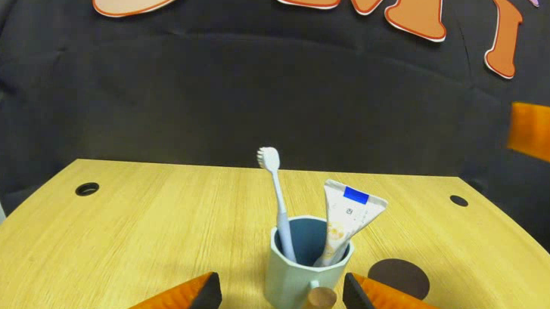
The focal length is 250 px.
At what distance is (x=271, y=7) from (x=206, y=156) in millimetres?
417

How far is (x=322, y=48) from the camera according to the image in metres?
0.48

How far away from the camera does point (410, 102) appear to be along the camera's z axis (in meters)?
0.51

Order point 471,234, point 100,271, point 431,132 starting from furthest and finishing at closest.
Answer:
point 431,132 > point 471,234 > point 100,271

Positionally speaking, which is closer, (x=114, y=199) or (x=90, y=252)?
(x=90, y=252)

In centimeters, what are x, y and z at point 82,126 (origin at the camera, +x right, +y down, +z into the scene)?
(-50.0, -9.4, 48.2)

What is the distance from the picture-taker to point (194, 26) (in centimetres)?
42.6

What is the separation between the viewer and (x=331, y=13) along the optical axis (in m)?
0.43

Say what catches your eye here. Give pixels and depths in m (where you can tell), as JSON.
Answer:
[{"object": "cup", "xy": [294, 273]}, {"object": "bench", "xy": [140, 242], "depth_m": 0.329}]

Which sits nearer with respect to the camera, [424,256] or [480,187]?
[424,256]

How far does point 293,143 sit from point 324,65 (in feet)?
0.72

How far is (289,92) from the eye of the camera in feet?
1.70

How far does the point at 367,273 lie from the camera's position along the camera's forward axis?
0.970 ft

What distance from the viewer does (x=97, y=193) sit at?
0.42m

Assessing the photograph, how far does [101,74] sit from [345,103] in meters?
0.58

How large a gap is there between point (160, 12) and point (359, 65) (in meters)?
0.46

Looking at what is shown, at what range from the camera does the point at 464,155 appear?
60.2cm

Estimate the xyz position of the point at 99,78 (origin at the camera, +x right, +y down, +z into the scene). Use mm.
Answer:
(-415, -212, 437)
